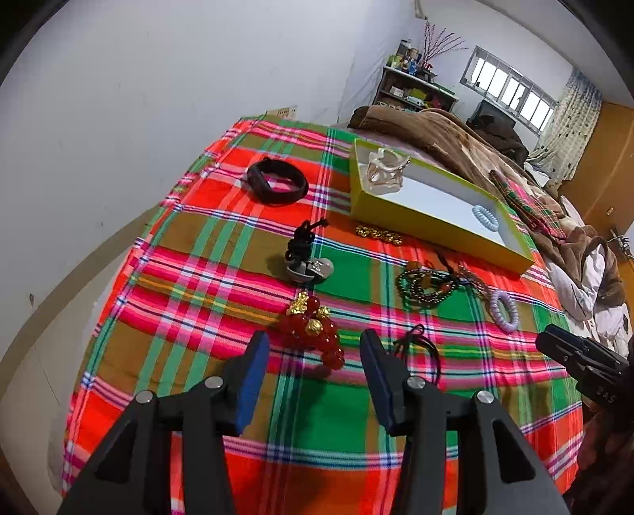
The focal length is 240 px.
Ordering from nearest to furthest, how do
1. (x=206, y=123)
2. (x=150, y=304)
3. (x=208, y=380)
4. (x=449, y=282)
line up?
(x=208, y=380) → (x=150, y=304) → (x=449, y=282) → (x=206, y=123)

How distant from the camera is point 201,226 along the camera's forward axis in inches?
7.18

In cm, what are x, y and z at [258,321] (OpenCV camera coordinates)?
(-3.4, 3.1, 14.9)

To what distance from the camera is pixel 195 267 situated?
0.160 metres

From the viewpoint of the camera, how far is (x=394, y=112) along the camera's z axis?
495mm

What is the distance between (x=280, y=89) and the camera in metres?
0.909

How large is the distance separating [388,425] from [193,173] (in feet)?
0.897

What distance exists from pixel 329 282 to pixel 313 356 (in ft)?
0.195

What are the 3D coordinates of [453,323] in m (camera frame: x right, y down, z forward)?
(0.121, 0.044, 0.182)

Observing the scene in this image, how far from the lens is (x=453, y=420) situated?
61 mm

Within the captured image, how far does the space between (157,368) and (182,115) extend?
83.7 centimetres

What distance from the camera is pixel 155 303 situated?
137mm

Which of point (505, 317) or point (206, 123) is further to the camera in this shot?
point (206, 123)

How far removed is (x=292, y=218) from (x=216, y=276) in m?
0.087

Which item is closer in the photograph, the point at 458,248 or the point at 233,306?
the point at 233,306

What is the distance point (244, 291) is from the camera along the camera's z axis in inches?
6.26

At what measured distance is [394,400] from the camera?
2.75 inches

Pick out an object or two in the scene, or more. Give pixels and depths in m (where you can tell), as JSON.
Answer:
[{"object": "green bead bracelet", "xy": [424, 285]}, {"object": "gold chain", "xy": [379, 235]}, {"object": "black band", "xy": [277, 180]}, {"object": "grey pendant", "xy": [309, 266], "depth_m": 0.171}]
